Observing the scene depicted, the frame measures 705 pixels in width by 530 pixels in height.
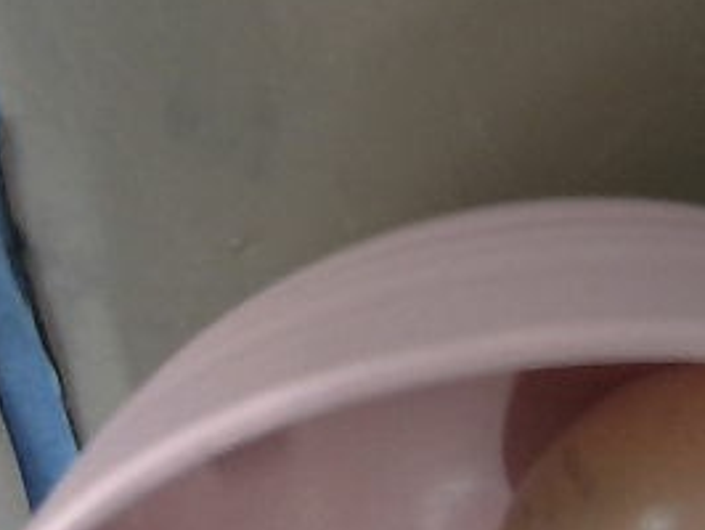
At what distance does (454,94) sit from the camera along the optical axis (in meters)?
0.140

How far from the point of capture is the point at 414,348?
0.101 metres

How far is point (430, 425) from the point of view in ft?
0.520

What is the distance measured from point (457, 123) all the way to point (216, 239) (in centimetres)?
3.4

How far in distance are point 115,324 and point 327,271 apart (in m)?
0.047

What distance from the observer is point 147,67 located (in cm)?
14.2

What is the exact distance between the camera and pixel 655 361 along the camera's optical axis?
0.145 meters

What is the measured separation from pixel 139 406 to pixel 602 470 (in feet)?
0.167

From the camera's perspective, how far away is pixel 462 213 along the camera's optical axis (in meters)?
0.134

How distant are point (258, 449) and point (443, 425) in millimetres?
24

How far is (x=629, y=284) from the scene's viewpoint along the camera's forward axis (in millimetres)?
108

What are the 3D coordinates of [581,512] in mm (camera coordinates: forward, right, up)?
(136, 26, -28)

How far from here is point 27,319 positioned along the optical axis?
0.165 m

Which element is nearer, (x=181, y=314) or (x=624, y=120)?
(x=624, y=120)

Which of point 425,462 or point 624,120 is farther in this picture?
point 425,462

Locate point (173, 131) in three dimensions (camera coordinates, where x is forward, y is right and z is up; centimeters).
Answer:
(14.7, -2.1, 1.6)

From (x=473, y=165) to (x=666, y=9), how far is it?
29 millimetres

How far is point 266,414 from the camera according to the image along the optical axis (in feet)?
0.345

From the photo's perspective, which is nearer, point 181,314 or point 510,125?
point 510,125

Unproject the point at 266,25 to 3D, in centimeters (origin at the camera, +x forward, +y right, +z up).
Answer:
(13.8, -1.0, 2.7)

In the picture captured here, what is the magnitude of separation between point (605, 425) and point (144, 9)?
7.0 centimetres
